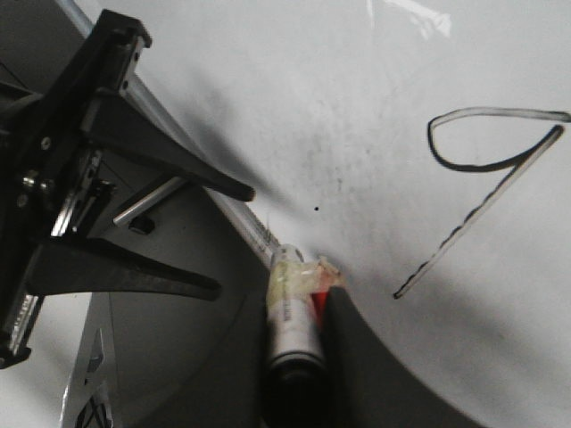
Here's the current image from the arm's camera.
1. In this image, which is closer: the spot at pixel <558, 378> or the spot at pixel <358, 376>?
spot at pixel <358, 376>
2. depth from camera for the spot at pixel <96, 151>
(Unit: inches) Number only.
8.3
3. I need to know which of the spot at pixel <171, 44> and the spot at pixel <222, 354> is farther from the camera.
spot at pixel <171, 44>
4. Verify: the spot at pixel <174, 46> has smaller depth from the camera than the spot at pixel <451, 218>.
nope
